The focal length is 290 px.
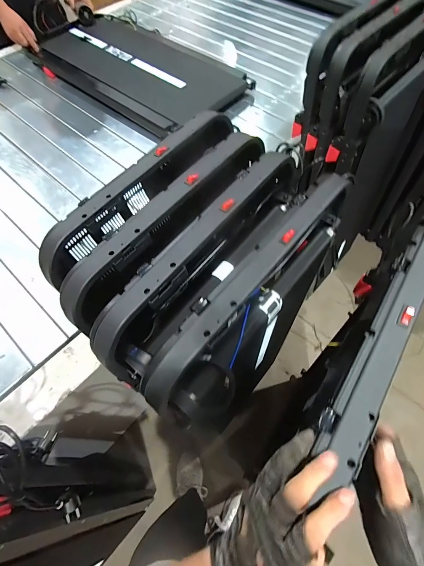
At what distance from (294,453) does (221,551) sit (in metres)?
0.13

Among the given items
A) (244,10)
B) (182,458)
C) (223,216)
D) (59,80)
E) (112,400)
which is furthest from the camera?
(244,10)

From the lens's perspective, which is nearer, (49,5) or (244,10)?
(49,5)

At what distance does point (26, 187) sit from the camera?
3.652ft

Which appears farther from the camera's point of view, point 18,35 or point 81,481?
point 18,35

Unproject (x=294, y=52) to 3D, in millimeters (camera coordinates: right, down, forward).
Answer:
(434, -1218, 1519)

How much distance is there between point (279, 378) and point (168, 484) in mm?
614

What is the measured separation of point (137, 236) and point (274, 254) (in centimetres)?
19.9

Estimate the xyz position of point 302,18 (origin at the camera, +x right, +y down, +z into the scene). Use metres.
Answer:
(0.505, -1.473, 1.603)

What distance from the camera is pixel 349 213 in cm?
130.4

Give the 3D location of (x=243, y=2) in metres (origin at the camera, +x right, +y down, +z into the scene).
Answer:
(0.187, -1.647, 1.692)

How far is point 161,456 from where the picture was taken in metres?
1.19

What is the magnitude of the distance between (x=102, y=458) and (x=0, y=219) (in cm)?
97.2

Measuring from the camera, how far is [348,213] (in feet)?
4.28

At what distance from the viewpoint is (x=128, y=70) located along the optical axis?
3.953ft

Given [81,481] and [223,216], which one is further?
[81,481]

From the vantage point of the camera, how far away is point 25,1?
1.35 metres

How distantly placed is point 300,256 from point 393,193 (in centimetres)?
112.8

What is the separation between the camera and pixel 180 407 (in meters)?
0.41

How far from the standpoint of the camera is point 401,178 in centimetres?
129.8

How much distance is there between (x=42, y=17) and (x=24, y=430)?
188.3cm

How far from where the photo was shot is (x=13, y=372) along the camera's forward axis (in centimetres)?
69.1

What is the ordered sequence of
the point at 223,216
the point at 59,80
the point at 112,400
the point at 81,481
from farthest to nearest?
the point at 59,80
the point at 112,400
the point at 81,481
the point at 223,216
